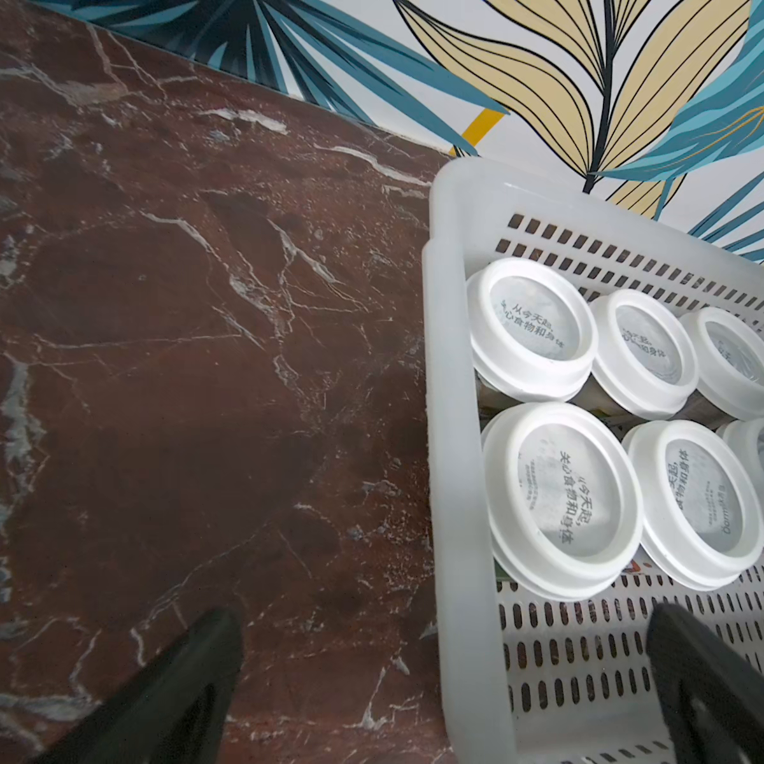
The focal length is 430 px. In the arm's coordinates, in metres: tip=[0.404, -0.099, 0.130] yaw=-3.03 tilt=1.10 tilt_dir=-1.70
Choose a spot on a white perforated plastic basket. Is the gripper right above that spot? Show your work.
White perforated plastic basket: pixel (544, 666)
Spot straight below the gripper: (328, 648)
Gap right in the image ≈ 0.104 m
Gap up in the image ≈ -0.005 m
Image right, in the arm's axes = (cos(yaw), sin(yaw)) = (cos(-3.03), sin(-3.03)) = (-0.994, -0.111)
Image up, in the arm's axes = (-sin(yaw), cos(yaw)) = (0.111, -0.994)
Move = gap right × image right + gap up × image up = 0.104 × (-0.994, -0.111) + (-0.005) × (0.111, -0.994) = (-0.104, -0.007) m
Target = tip + move = (0.404, -0.099) + (-0.104, -0.007) = (0.300, -0.106) m
Distance to move = √((-0.104)² + (-0.007)²) = 0.104 m
Lined up (within 0.02 m)? 0.104 ≥ 0.02, so no
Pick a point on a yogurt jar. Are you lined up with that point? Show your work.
Yogurt jar: pixel (556, 468)
Spot straight below the gripper: (328, 648)
Gap right in the image ≈ 0.069 m
Gap up in the image ≈ 0.060 m
Image right, in the arm's axes = (cos(yaw), sin(yaw)) = (cos(-3.03), sin(-3.03)) = (-0.994, -0.111)
Image up, in the arm's axes = (-sin(yaw), cos(yaw)) = (0.111, -0.994)
Move = gap right × image right + gap up × image up = 0.069 × (-0.994, -0.111) + 0.060 × (0.111, -0.994) = (-0.062, -0.067) m
Target = tip + move = (0.404, -0.099) + (-0.062, -0.067) = (0.342, -0.166) m
Distance to move = √((-0.062)² + (-0.067)²) = 0.091 m
Lined up (within 0.02 m)? 0.091 ≥ 0.02, so no
